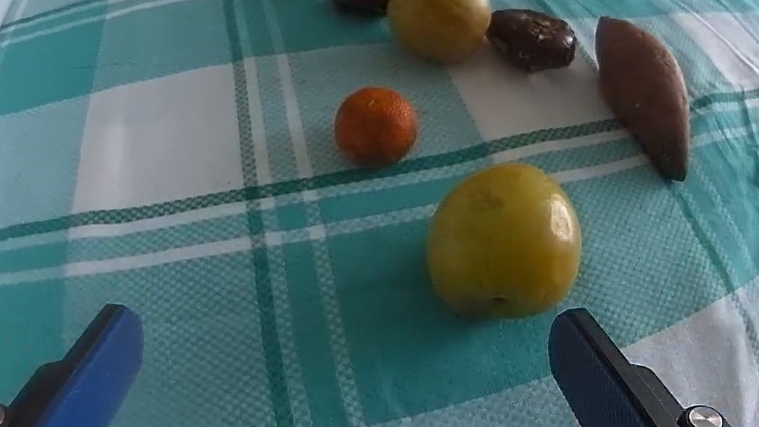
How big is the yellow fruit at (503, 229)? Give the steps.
Real size ≈ 4.7 cm
Edge pixels: (503, 164), (503, 317)
Apparent size = 317 - 164 = 153 px
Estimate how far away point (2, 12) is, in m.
0.286
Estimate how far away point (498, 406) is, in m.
0.141
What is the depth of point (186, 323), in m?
0.162
